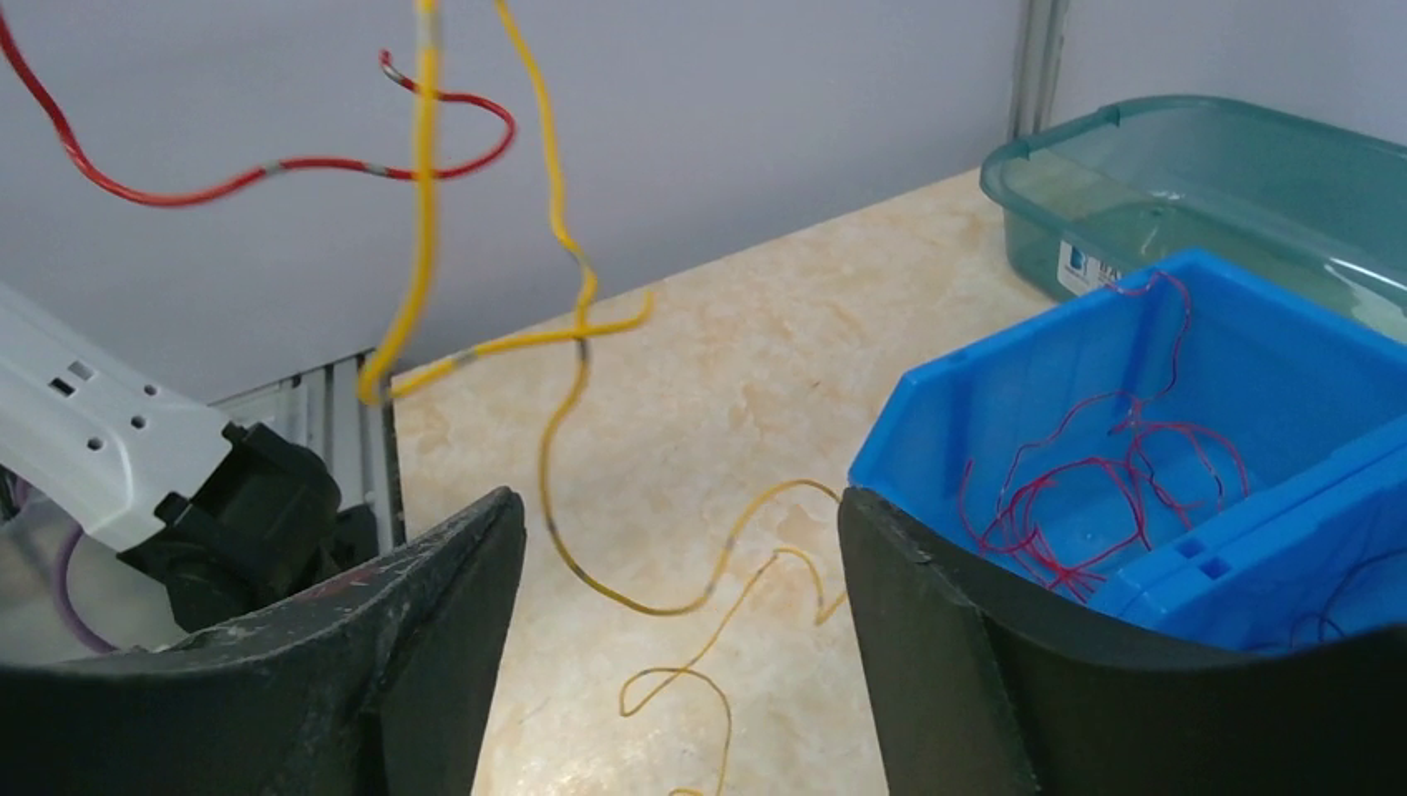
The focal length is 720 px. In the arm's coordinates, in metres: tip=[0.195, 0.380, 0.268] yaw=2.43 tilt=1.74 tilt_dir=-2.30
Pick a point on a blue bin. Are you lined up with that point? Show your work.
Blue bin: pixel (1291, 380)
Where the gripper would land, going straight down: below the picture
Error right in the picture ≈ 0.299 m
Error up in the picture ≈ 0.196 m
Picture right, in the arm's axes = (cos(yaw), sin(yaw)) = (cos(2.43), sin(2.43)) = (-0.757, 0.653)
Picture up, in the arm's axes = (-sin(yaw), cos(yaw)) = (-0.653, -0.757)
Move = error right * picture right + error up * picture up = 0.299 * (-0.757, 0.653) + 0.196 * (-0.653, -0.757) = (-0.354, 0.047) m
Target = tip + move = (0.195, 0.380) + (-0.354, 0.047) = (-0.159, 0.427) m
Length of the move = sqrt((-0.354)^2 + 0.047^2) = 0.357 m
Lined up (within 0.02 m)? 0.357 >= 0.02, so no
